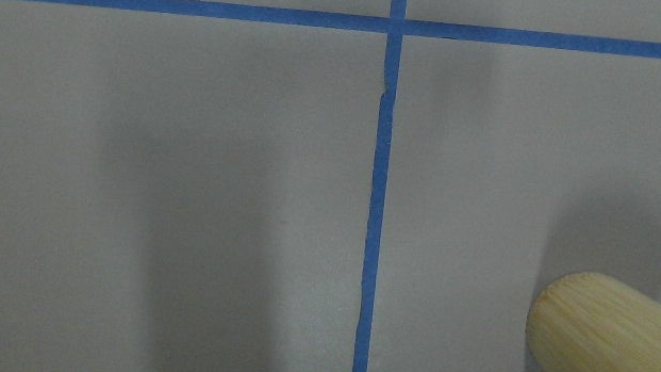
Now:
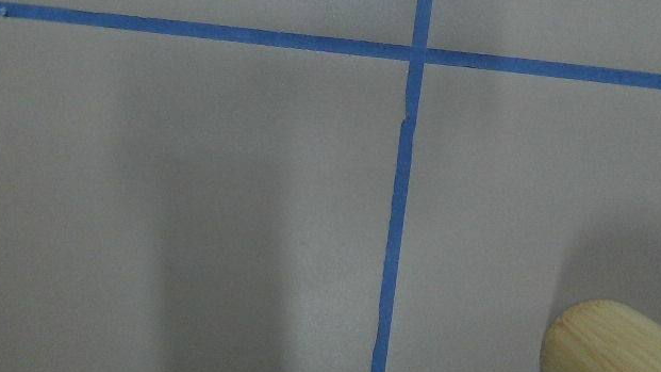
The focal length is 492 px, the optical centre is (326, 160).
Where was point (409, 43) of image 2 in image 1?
[386, 14]
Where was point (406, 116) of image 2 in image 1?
[385, 90]
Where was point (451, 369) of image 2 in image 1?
[437, 345]
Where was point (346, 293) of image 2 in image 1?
[328, 272]
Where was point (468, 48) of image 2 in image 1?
[448, 19]
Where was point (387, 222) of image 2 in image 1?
[369, 198]
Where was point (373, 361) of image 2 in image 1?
[357, 340]
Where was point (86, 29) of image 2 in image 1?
[55, 7]
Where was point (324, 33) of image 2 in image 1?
[299, 6]
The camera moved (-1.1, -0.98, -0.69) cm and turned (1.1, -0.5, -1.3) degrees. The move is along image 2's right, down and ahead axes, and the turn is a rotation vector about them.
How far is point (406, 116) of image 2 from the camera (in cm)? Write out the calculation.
Match in image 1: (385, 90)
Lens distortion: small
With the camera's turn undone = (385, 90) rotated by (-1.1, 0.5, 1.3) degrees = (391, 101)
Parallax in x = 391 − 406 = -15 px
Pixels from centre = 391 − 326 = 65 px
Depth = (focal length × move right − pixels from centre × move ahead) ÷ parallax = (492 × (-1.1) − 65 × (-0.69)) ÷ (-15) = (-541.2 − (-44.85)) ÷ (-15) = -496.35 ÷ (-15) = 33.1 cm
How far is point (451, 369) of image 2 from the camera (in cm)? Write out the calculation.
Match in image 1: (437, 345)
Lens distortion: small
With the camera's turn undone = (437, 345) rotated by (-1.1, 0.5, 1.3) degrees = (438, 359)
Parallax in x = 438 − 451 = -13 px
Pixels from centre = 438 − 326 = 112 px
Depth = (focal length × move right − pixels from centre × move ahead) ÷ parallax = (492 × (-1.1) − 112 × (-0.69)) ÷ (-13) = (-541.2 − (-77.28)) ÷ (-13) = -463.92 ÷ (-13) = 35.7 cm
